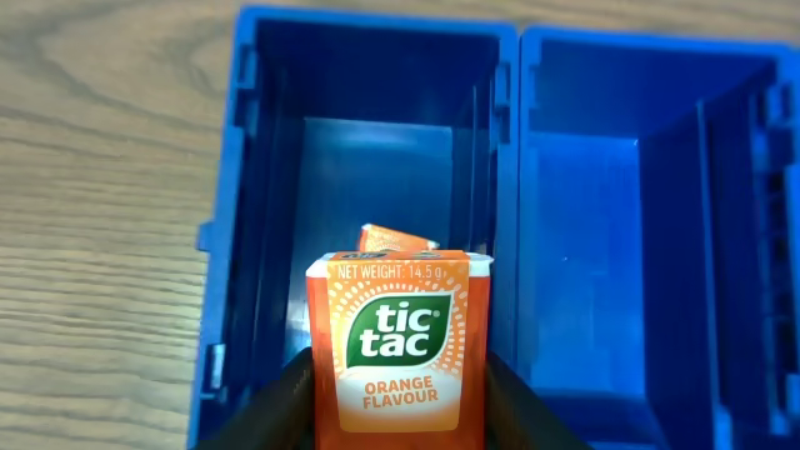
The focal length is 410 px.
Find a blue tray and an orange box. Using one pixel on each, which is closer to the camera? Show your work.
Blue tray: pixel (579, 151), depth ≈ 21.7 cm
Orange box: pixel (398, 301), depth ≈ 7.7 cm
Depths: 7.7 < 21.7
Closer: orange box
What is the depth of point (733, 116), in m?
0.16
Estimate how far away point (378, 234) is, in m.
0.17
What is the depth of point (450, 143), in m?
0.22
